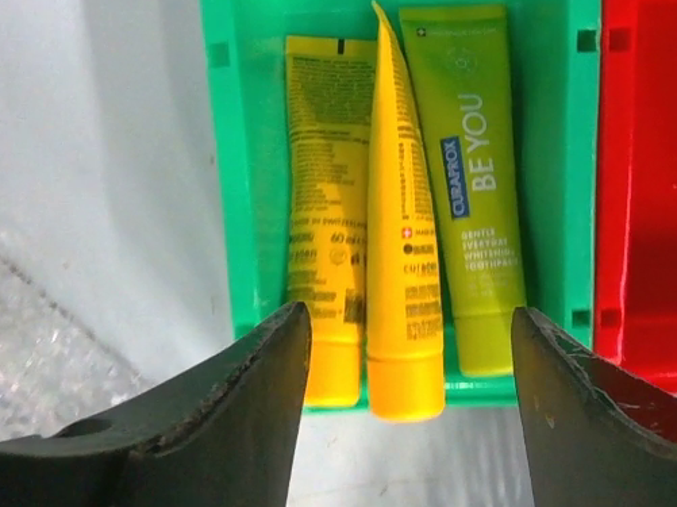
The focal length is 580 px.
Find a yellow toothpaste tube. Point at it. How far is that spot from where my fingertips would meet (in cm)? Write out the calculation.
Where the fingertips would meet: pixel (408, 322), depth ~ 14.9 cm
Yellow toothpaste tube: pixel (329, 61), depth ~ 24.2 cm
Ahead = object depth - fingertip depth = 24.2 - 14.9 = 9.3 cm
Right of the fingertips ~ -3.4 cm
Down from the fingertips ~ -9.7 cm
Straight-line distance = sqrt(ahead**2 + right**2 + down**2) = sqrt(9.3**2 + (-3.4)**2 + (-9.7)**2) = 13.9 cm
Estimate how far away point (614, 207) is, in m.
0.19
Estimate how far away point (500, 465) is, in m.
0.29
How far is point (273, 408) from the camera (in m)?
0.10
